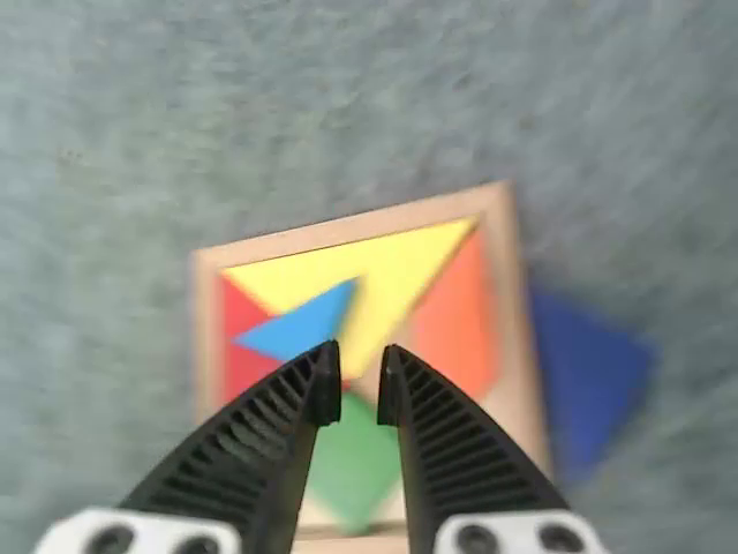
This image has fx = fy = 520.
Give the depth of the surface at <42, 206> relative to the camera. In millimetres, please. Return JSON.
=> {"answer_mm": 254}
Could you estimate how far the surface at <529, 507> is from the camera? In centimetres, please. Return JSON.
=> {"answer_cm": 8.2}
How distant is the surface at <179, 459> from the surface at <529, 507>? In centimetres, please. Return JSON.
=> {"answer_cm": 5.7}
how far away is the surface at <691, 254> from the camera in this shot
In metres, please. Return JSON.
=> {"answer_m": 0.170}
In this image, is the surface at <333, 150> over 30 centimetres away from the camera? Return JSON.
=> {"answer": false}
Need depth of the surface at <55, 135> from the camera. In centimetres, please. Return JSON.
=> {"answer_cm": 25.7}
